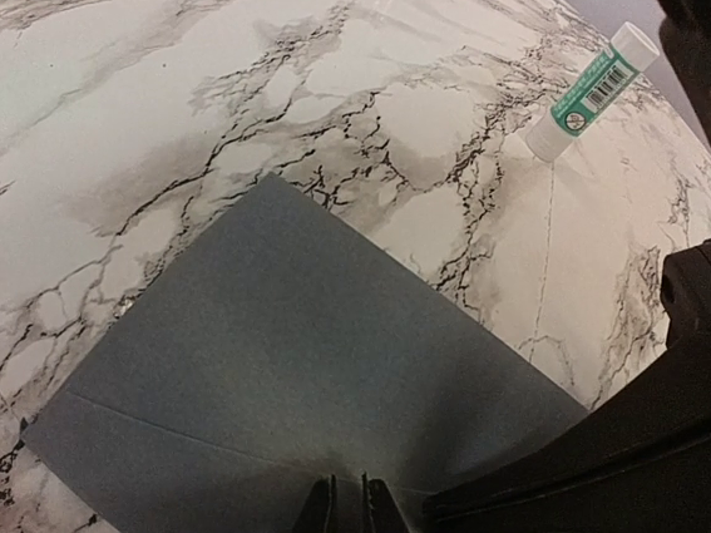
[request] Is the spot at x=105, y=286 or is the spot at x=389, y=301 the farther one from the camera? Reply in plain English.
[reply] I think the spot at x=389, y=301.
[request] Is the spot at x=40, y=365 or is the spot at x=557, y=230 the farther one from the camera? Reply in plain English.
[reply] I think the spot at x=557, y=230.
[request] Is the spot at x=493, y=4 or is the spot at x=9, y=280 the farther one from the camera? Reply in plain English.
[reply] I think the spot at x=493, y=4.
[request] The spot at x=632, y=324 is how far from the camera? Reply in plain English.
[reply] I'd estimate 16.6 cm.
